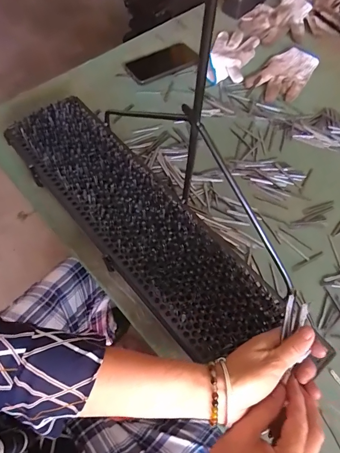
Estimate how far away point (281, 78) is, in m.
0.73
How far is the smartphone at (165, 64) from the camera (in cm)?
73.2
